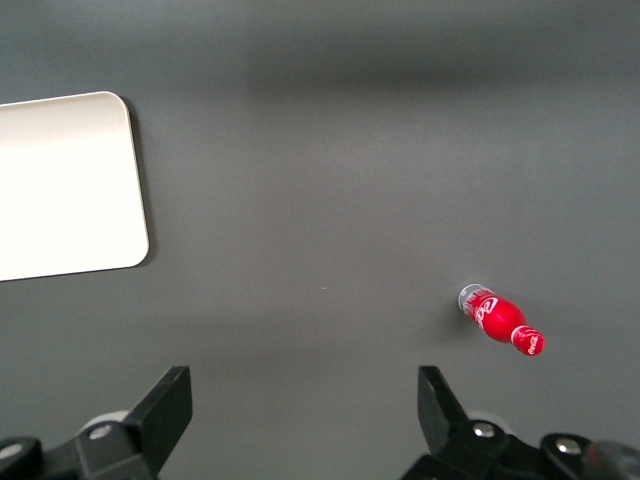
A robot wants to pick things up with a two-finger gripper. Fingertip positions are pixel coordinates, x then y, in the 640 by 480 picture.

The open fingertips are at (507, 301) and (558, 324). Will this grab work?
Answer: No

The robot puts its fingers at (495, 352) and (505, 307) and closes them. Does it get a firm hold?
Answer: No

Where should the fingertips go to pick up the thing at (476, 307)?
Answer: [[501, 353], [530, 311]]

